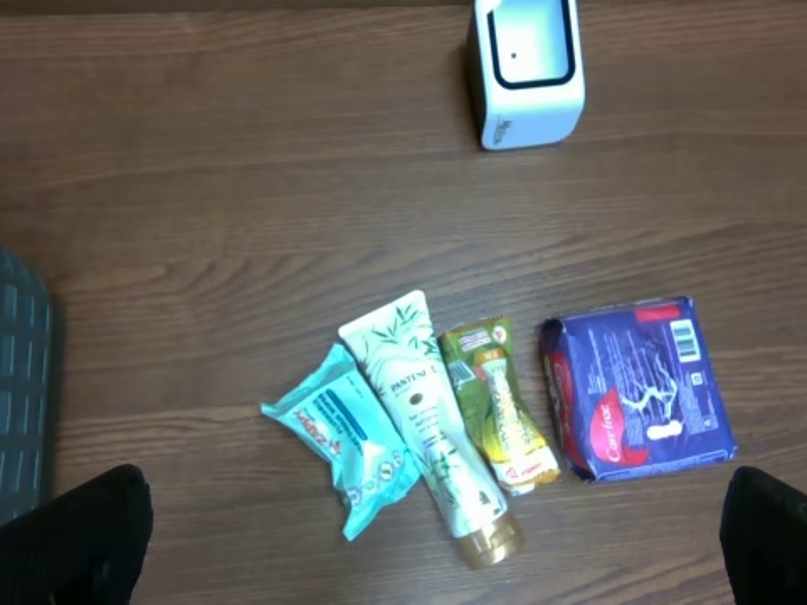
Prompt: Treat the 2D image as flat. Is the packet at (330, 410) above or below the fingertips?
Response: The packet at (330, 410) appears above the fingertips in the 2D image.

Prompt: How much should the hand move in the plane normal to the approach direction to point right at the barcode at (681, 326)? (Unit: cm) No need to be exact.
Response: It's 20 cm right and 13 cm down.

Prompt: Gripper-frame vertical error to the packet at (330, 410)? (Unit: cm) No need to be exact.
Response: Go 18 cm down.

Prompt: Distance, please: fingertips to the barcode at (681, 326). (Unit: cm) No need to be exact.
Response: 39 cm from the fingertips.

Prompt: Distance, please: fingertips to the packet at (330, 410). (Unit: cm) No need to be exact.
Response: 33 cm from the fingertips.

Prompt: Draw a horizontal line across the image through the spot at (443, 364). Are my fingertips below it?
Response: Yes.

